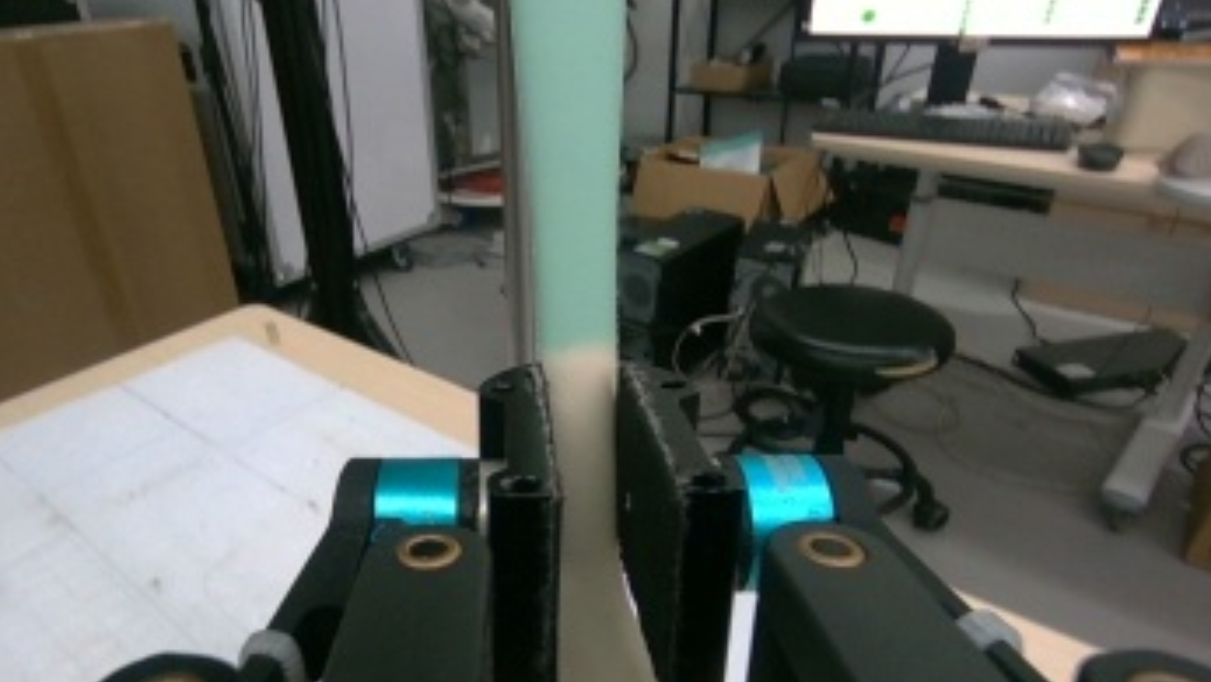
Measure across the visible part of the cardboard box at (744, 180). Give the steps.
Physical size: about 71.0 cm
Edges: (639, 176), (825, 184)
Size in pixels = sqrt((825 - 639)^2 + (184 - 176)^2) = 186 px
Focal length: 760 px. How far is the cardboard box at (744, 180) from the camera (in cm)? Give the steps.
Depth = focal length * physical size / size in pixels = 760 * 71.0 / 186 = 290.1 cm
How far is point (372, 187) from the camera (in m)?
2.635
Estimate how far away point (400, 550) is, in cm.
6.5
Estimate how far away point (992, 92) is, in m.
1.833
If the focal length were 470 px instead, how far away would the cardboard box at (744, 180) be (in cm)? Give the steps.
Depth = focal length * physical size / size in pixels = 470 * 71.0 / 186 = 179.4 cm
